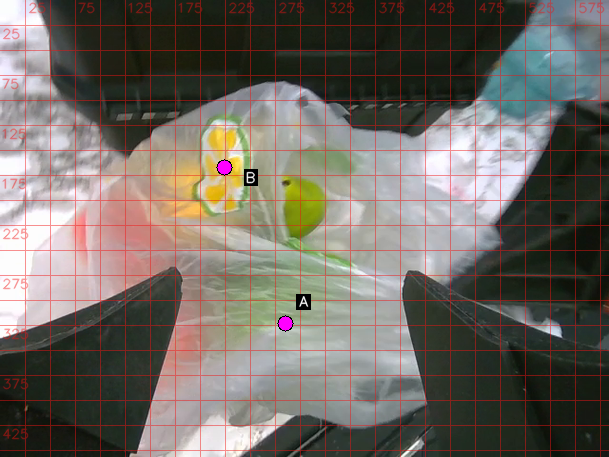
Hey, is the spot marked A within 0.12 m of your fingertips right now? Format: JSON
{"result": true}
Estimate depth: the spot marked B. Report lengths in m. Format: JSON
{"result_m": 0.203}
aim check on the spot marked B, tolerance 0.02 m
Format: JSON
{"result": false}
